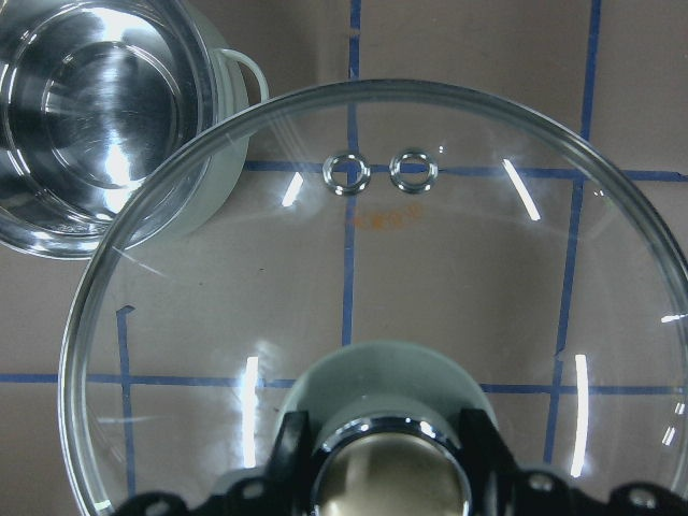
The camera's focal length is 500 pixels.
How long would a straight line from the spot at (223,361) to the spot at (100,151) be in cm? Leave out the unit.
24.8

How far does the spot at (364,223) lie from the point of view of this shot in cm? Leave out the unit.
52.0

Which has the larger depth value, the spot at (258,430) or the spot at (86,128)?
spot at (258,430)

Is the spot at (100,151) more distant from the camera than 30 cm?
Yes.

